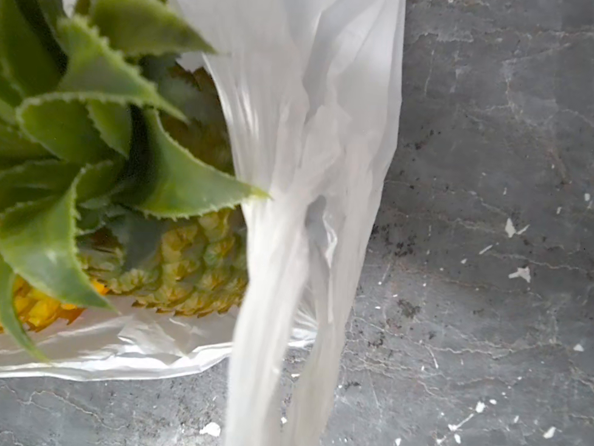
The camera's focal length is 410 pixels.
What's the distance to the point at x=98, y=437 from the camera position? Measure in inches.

9.6 in

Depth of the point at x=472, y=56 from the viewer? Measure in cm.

25.1 cm

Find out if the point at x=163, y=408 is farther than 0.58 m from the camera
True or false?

false

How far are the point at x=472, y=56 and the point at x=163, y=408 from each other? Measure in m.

0.269 m

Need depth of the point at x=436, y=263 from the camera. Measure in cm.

23.4 cm

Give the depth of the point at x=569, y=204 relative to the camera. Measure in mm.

229 mm

